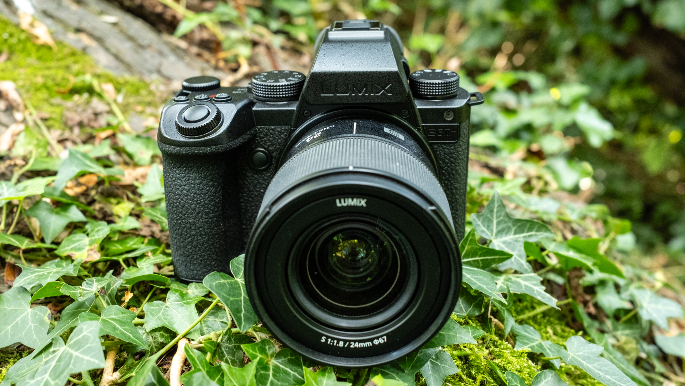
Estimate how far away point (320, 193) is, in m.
0.328
